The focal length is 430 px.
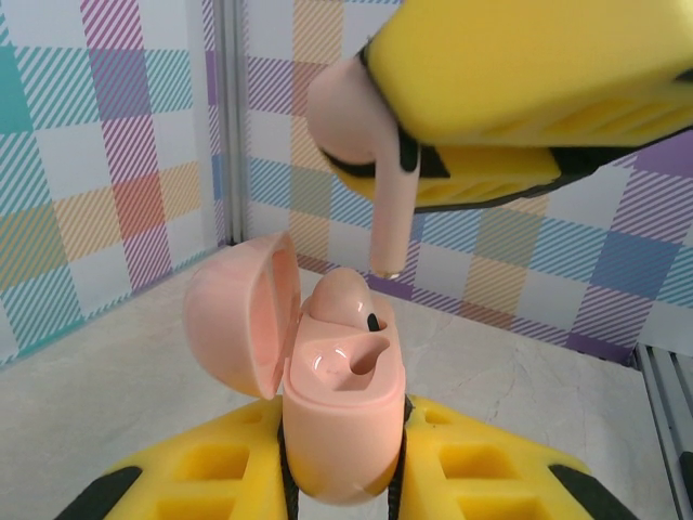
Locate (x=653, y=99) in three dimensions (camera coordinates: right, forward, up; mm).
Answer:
(46, 61, 24)

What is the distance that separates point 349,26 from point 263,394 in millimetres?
693

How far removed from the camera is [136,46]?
0.593m

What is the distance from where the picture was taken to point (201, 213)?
801mm

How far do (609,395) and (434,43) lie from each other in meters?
0.613

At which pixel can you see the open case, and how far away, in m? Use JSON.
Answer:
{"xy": [341, 412], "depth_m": 0.065}

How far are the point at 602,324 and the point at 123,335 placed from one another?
0.701 metres

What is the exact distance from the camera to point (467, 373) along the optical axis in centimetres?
55.1

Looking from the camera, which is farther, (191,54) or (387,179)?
(191,54)

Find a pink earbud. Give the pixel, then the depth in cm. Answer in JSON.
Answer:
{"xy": [391, 200], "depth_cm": 6.3}

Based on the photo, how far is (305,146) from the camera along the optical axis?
762 mm

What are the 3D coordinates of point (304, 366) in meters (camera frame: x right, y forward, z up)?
(-0.006, 0.074, -0.018)

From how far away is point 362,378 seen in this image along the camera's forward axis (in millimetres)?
78

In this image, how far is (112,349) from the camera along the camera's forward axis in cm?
54.2

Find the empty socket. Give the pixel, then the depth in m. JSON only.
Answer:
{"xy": [363, 363], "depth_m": 0.082}

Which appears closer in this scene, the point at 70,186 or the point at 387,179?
the point at 387,179

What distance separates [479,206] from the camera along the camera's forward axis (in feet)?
0.375

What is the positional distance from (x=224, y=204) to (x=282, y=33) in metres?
0.332

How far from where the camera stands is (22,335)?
540mm

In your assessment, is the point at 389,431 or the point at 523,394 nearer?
the point at 389,431
